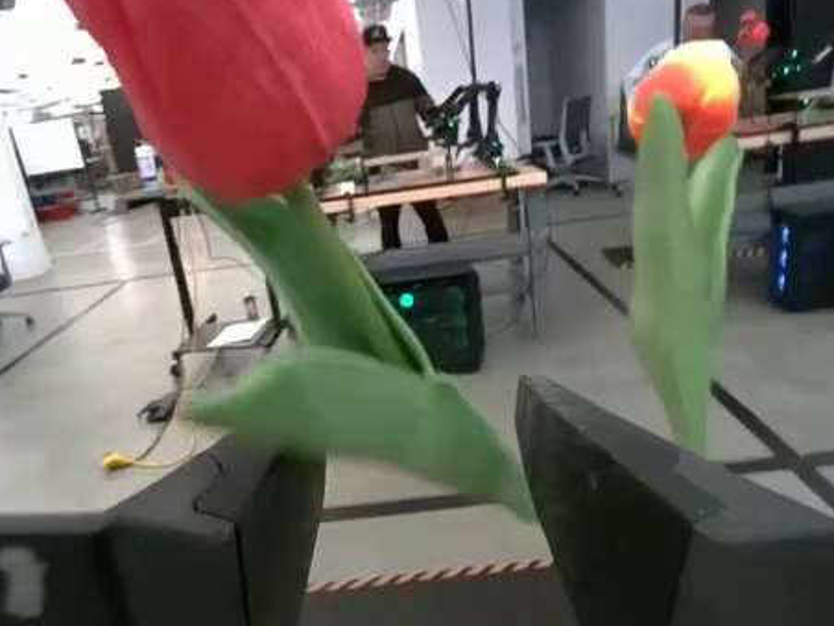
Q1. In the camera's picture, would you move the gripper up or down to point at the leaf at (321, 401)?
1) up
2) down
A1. 1

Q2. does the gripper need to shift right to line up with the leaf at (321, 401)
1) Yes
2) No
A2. 2

